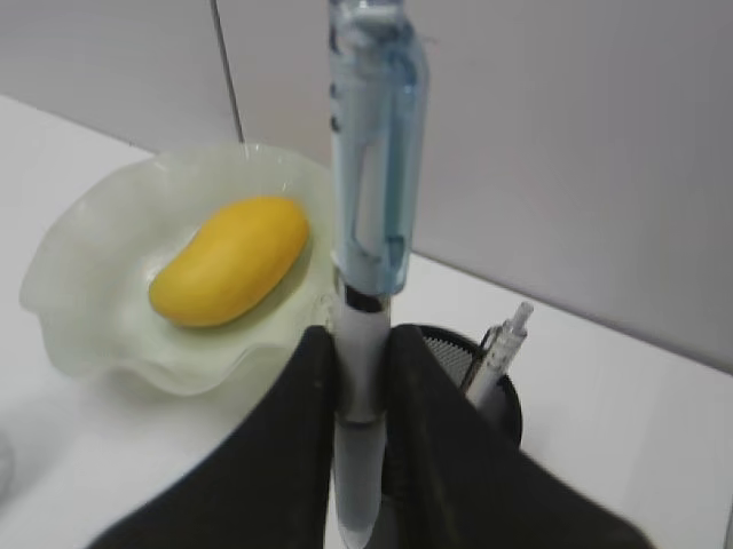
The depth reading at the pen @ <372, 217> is 83 mm.
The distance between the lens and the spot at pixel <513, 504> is 62 mm.
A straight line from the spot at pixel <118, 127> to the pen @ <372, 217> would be 502 mm long.
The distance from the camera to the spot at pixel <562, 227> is 343 mm.
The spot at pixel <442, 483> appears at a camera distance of 67 mm.
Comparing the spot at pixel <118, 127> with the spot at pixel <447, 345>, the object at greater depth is the spot at pixel <118, 127>.
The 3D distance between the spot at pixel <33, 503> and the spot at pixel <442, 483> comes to 313 mm.
